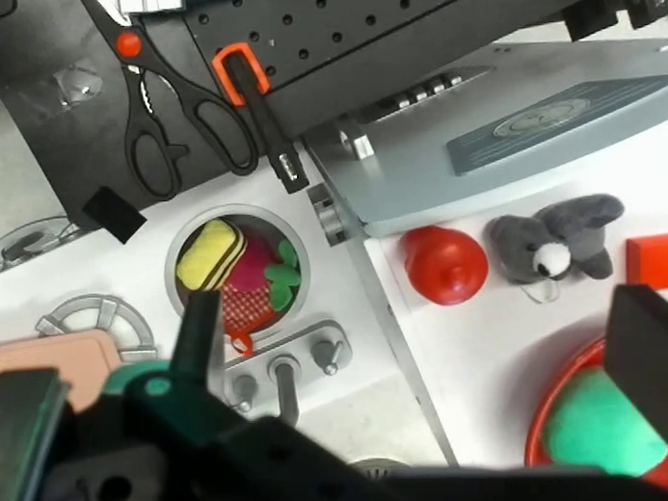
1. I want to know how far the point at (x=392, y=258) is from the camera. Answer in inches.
15.9 inches
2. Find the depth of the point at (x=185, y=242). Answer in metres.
0.785 metres
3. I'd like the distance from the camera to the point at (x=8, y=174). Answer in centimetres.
117.5 centimetres
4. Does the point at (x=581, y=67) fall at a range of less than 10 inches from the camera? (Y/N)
N
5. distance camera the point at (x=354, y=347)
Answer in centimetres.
82.9 centimetres
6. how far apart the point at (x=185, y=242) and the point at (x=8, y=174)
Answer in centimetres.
56.4 centimetres
